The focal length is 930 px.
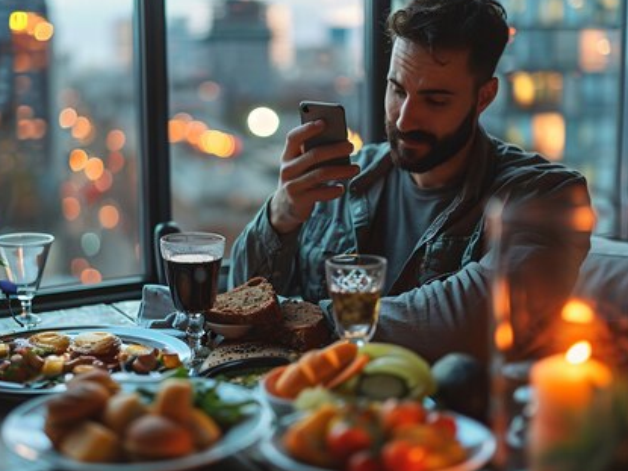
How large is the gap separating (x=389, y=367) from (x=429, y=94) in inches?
37.9

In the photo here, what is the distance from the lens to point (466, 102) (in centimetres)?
205

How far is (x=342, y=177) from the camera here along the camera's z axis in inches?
75.8

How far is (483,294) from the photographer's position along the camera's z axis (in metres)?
1.69

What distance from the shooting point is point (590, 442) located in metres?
0.90

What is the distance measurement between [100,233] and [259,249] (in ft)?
1.96

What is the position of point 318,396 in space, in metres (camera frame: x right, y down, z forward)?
(0.01, 0.20, 1.15)

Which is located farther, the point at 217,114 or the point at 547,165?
the point at 217,114

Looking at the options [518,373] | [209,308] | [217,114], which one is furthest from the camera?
[217,114]

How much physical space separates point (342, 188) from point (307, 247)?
0.29m

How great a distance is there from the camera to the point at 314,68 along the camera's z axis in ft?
8.78

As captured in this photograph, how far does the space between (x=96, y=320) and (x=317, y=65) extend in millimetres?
1091

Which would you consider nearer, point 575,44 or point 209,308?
point 209,308

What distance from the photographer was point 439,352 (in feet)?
5.35

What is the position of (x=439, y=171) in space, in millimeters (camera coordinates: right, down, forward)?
(284, -144, 2114)

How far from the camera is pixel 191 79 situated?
2474mm

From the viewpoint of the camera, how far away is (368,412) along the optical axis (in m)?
1.06

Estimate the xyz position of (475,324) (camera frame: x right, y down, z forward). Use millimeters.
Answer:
(285, 158, 1655)

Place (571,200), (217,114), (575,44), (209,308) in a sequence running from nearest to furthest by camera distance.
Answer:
(209,308), (571,200), (217,114), (575,44)

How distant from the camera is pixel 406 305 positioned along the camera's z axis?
5.48ft

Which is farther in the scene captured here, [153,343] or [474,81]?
[474,81]

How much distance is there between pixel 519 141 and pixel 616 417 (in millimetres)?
2365

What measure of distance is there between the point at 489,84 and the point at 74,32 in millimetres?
1037
